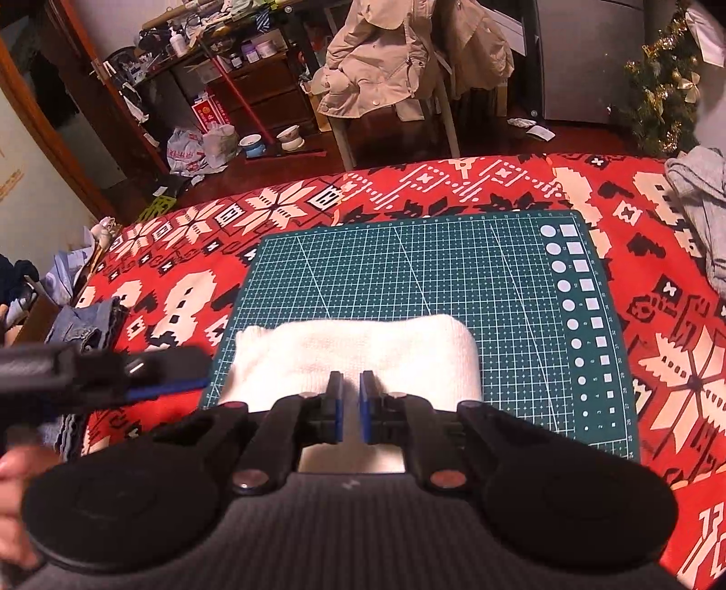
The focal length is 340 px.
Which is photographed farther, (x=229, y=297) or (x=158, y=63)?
(x=158, y=63)

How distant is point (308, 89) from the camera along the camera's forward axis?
1.387 meters

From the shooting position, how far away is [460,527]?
0.143ft

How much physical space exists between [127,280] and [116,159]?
106.88 inches

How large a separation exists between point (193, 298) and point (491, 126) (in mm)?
1392

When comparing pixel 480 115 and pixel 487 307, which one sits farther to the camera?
pixel 480 115

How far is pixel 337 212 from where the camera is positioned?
32.8 cm

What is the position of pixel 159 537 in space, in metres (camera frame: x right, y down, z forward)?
(-0.030, 0.038, 0.037)

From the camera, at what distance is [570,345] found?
0.178m

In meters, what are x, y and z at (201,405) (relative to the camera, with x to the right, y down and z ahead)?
(-0.114, 0.082, 0.234)

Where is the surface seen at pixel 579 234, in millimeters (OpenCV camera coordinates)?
(185, -52, 222)

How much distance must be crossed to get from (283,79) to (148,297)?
58.08 inches

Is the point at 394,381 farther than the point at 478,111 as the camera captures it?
No

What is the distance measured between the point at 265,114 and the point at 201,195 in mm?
543

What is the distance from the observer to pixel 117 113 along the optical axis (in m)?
1.527

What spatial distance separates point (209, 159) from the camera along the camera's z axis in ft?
5.659

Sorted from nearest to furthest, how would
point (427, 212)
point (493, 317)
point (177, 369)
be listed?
point (177, 369), point (493, 317), point (427, 212)

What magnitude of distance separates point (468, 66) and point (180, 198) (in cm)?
157.8

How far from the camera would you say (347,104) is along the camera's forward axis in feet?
2.572

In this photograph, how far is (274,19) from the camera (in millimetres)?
1103

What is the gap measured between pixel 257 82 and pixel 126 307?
59.62 inches

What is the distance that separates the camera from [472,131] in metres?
1.225

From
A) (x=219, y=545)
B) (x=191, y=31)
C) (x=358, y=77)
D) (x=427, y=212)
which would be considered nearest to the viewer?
(x=219, y=545)
